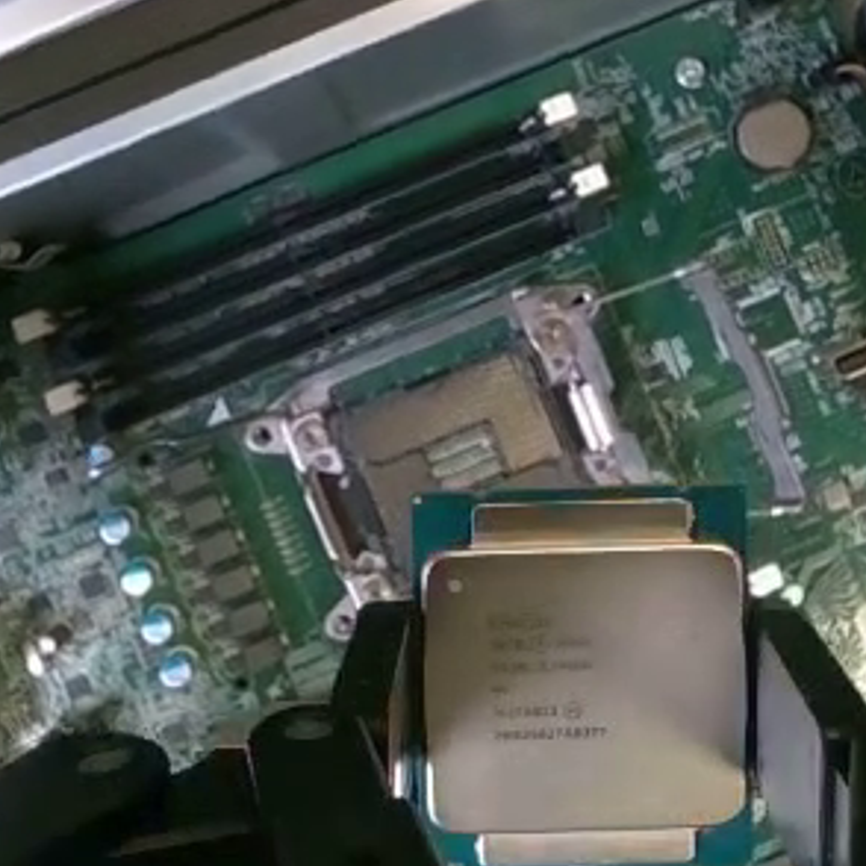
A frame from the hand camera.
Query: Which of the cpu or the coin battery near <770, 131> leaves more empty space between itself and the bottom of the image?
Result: the coin battery
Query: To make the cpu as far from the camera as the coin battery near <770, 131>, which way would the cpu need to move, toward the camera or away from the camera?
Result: away from the camera
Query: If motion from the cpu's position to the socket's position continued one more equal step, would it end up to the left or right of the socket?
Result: left
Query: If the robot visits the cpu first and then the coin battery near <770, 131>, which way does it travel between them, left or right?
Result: right
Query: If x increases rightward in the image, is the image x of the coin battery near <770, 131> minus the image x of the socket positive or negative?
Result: positive
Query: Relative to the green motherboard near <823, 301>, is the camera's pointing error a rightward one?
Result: no
